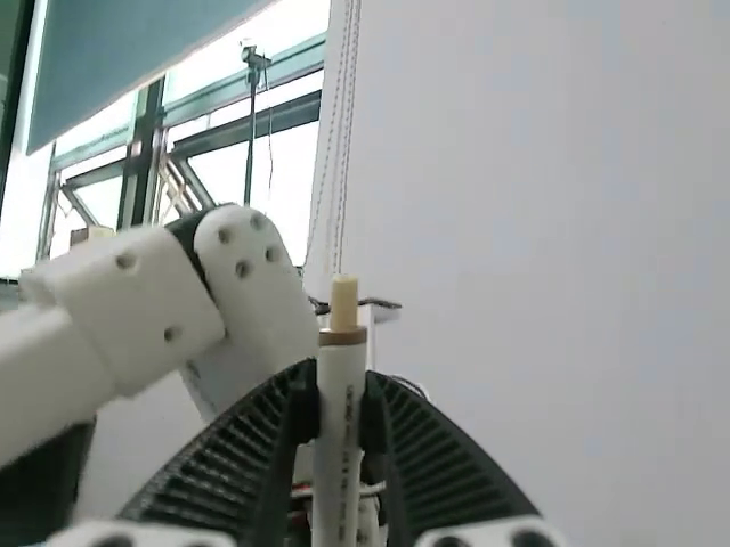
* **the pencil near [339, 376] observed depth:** 125 millimetres
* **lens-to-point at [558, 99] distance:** 554 millimetres
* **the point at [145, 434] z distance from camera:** 1018 millimetres
